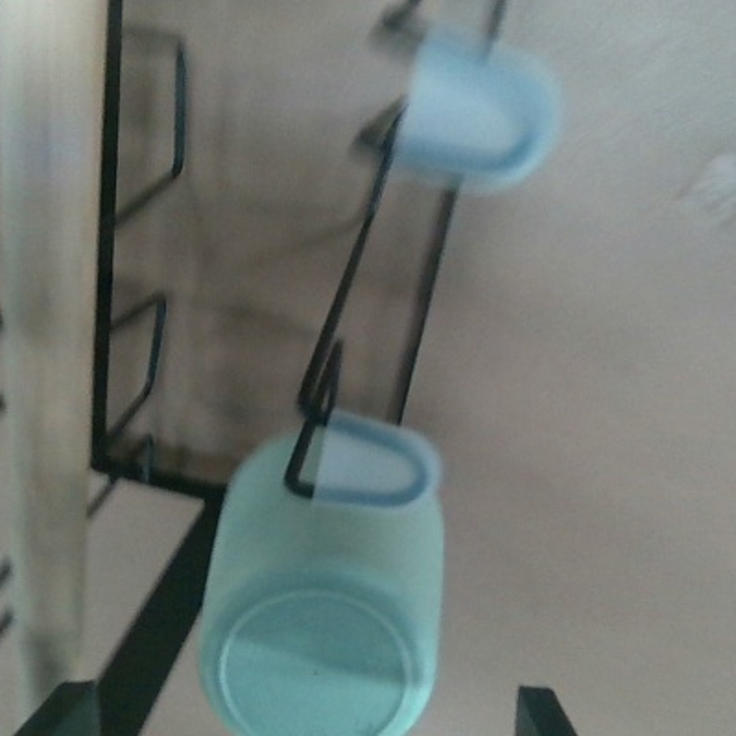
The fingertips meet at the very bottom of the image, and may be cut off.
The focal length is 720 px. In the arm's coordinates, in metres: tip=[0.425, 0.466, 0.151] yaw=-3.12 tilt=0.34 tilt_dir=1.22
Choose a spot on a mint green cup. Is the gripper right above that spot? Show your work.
Mint green cup: at (321, 617)
Spot straight below the gripper: (328, 647)
Gap right in the image: about -0.002 m
Gap up in the image: about 0.009 m
Image right, in the arm's axes = (cos(yaw), sin(yaw)) = (cos(-3.12), sin(-3.12)) = (-1.000, -0.022)
Image up, in the arm's axes = (-sin(yaw), cos(yaw)) = (0.022, -1.000)
Move = gap right * image right + gap up * image up = -0.002 * (-1.000, -0.022) + 0.009 * (0.022, -1.000) = (0.002, -0.009) m
Target = tip + move = (0.425, 0.466) + (0.002, -0.009) = (0.427, 0.457) m
Length of the move = sqrt(0.002^2 + (-0.009)^2) = 0.009 m
Lined up (within 0.02 m)? 0.009 < 0.02, so yes
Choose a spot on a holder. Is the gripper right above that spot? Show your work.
Holder: at (137, 395)
Spot straight below the gripper: (328, 647)
Gap right in the image: about -0.107 m
Gap up in the image: about 0.012 m
Image right, in the arm's axes = (cos(yaw), sin(yaw)) = (cos(-3.12), sin(-3.12)) = (-1.000, -0.022)
Image up, in the arm's axes = (-sin(yaw), cos(yaw)) = (0.022, -1.000)
Move = gap right * image right + gap up * image up = -0.107 * (-1.000, -0.022) + 0.012 * (0.022, -1.000) = (0.107, -0.010) m
Target = tip + move = (0.425, 0.466) + (0.107, -0.010) = (0.532, 0.456) m
Length of the move = sqrt(0.107^2 + (-0.010)^2) = 0.107 m
Lined up (within 0.02 m)? 0.107 >= 0.02, so no
